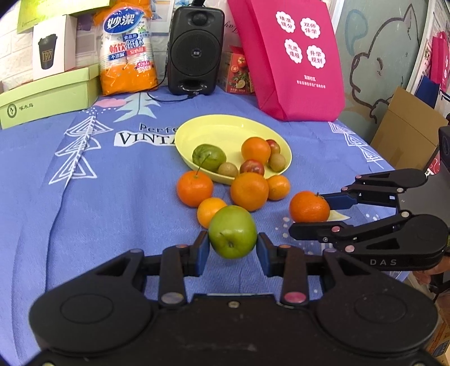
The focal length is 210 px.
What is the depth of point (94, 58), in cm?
41.0
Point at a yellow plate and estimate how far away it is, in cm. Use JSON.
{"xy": [224, 131], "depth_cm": 37.9}
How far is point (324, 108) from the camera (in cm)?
52.4
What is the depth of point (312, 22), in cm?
45.4
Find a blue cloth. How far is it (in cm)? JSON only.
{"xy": [80, 200], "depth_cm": 20.2}
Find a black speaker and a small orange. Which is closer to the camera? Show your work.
Black speaker: at (196, 40), depth ~ 39.9 cm
Small orange: at (249, 189), depth ~ 22.8 cm
Comparison: 22.8 < 39.9
Answer: small orange
